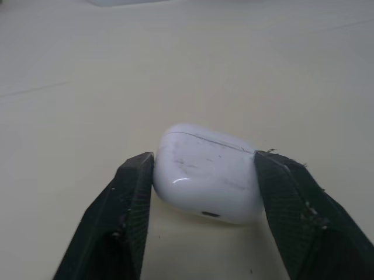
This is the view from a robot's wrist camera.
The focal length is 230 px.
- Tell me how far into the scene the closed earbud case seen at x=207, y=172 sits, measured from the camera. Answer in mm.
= 91
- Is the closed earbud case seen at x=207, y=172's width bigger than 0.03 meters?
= Yes.
